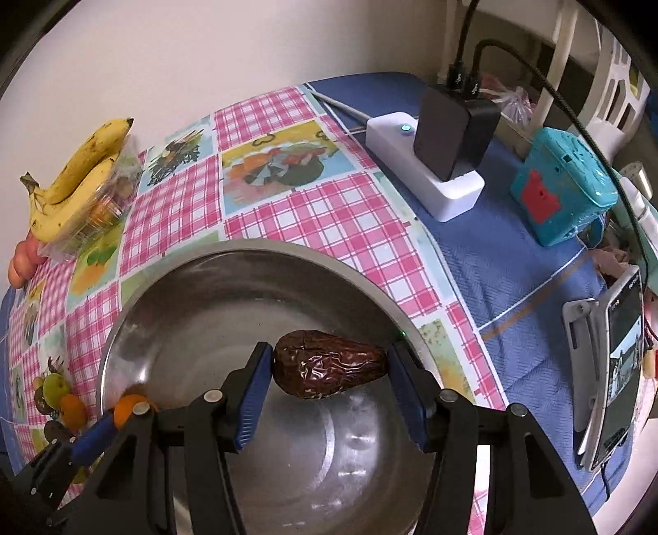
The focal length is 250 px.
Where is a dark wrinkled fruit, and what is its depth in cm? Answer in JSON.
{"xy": [316, 364], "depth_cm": 11.0}
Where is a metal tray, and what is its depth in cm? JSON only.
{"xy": [337, 463], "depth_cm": 12.4}
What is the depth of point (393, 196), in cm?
18.0
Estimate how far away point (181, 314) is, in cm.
15.9
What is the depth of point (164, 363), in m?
0.15
